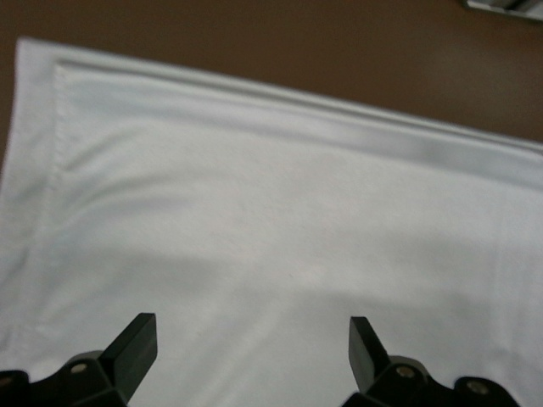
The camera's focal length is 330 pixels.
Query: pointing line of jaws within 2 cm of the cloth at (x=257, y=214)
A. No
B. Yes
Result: A
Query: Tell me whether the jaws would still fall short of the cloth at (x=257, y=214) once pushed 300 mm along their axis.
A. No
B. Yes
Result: A
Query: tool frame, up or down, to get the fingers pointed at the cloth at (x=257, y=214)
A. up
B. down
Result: A
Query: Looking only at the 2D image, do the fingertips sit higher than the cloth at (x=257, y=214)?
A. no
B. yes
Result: A
